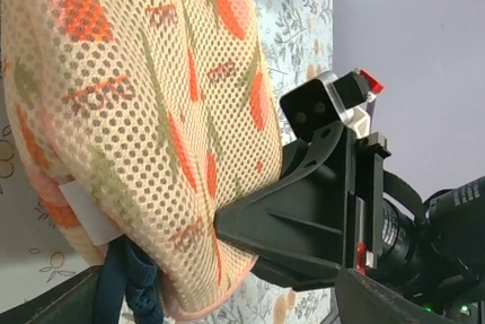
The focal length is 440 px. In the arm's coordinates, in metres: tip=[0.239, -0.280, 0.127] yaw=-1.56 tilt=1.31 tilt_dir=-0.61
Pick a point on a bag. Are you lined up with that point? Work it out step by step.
Bag: pixel (141, 105)
Going straight down, the gripper lands at: (153, 275)
Offset right in the image ~ -0.023 m
Offset up in the image ~ 0.054 m
Image right, in the arm's axes = (cos(yaw), sin(yaw)) = (cos(-1.56), sin(-1.56)) = (0.011, -1.000)
Image up, in the arm's axes = (-sin(yaw), cos(yaw)) = (1.000, 0.011)
Move = offset right * image right + offset up * image up = -0.023 * (0.011, -1.000) + 0.054 * (1.000, 0.011) = (0.054, 0.024) m
New position = tip + move = (0.239, -0.280) + (0.054, 0.024) = (0.293, -0.256) m
Length of the move = sqrt(0.054**2 + 0.024**2) = 0.059 m
Lined up (within 0.02 m)? 0.059 >= 0.02, so no
